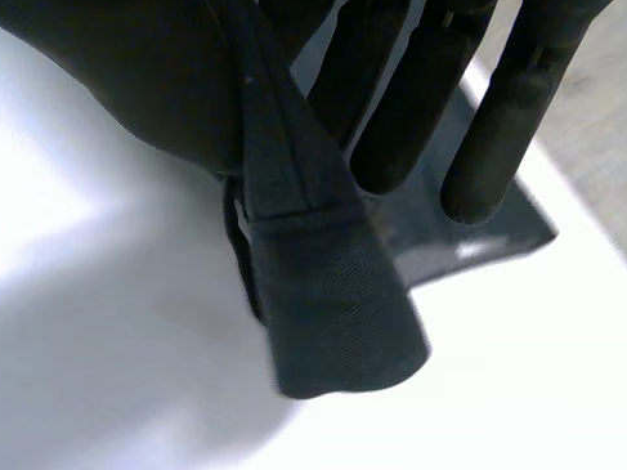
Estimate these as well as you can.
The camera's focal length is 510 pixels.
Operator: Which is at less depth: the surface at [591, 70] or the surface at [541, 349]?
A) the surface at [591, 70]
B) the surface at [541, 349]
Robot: B) the surface at [541, 349]
